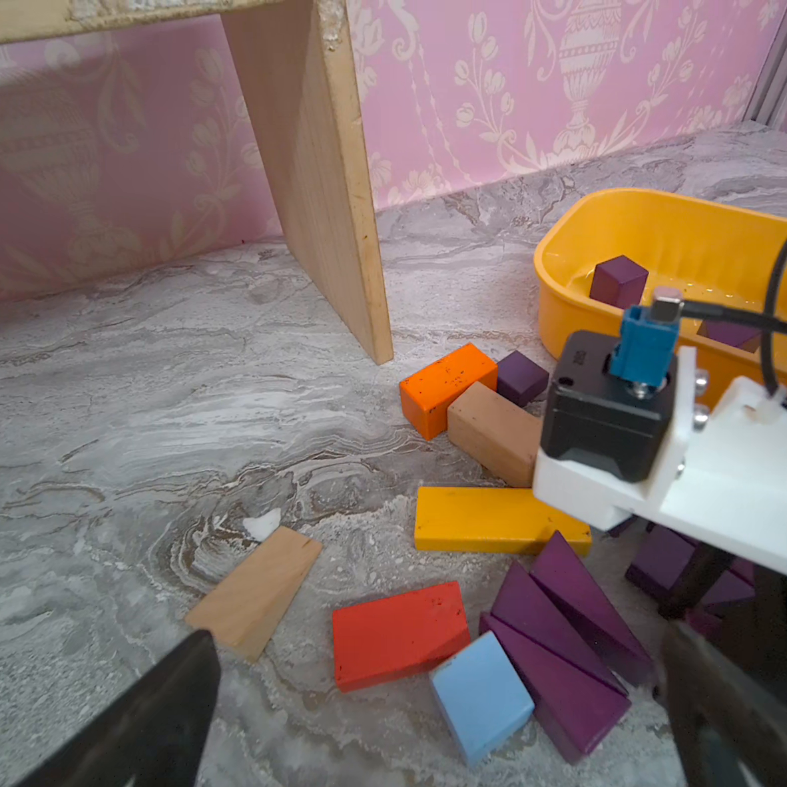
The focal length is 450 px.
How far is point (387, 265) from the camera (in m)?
0.425
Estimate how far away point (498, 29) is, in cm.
46.9
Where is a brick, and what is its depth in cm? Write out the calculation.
Position in the image: (433, 387)
Opposite edges: (407, 419), (484, 354)
Size in the image = sqrt((484 - 407)^2 + (419 - 354)^2) = 101 px
True size ≈ 6.4 cm
Depth = focal length * true size / size in the image = 450 * 6.4 / 101 = 28.5 cm
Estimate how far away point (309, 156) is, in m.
0.279
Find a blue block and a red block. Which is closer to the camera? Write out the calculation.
Blue block: at (477, 686), depth ≈ 17.3 cm
Red block: at (402, 634), depth ≈ 20.0 cm
Comparison: 17.3 < 20.0
Answer: blue block
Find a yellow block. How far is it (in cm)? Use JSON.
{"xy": [469, 520], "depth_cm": 23.5}
